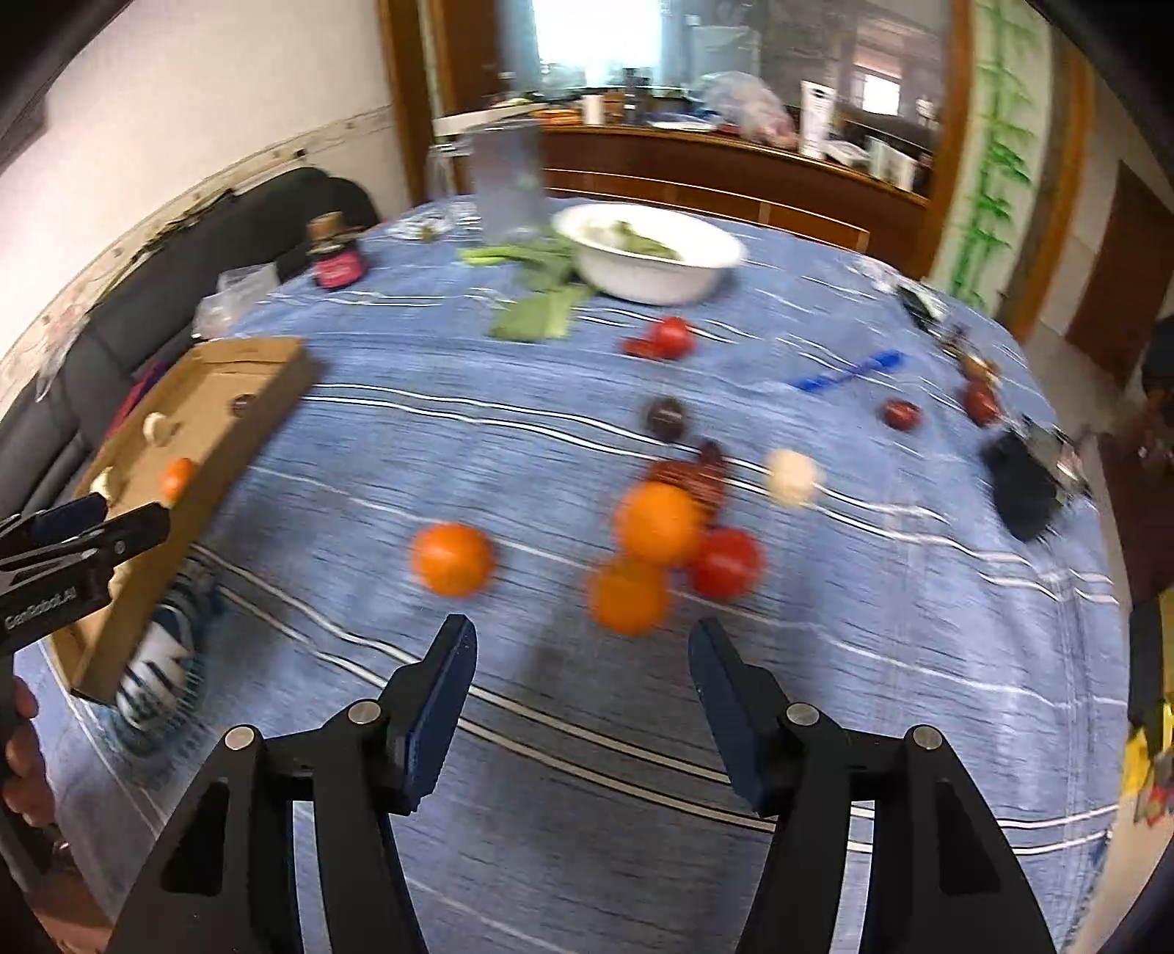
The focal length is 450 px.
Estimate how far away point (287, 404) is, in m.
0.28
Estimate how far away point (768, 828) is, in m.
0.12
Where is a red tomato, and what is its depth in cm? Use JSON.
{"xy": [727, 568], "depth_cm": 17.2}
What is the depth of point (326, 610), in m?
0.19
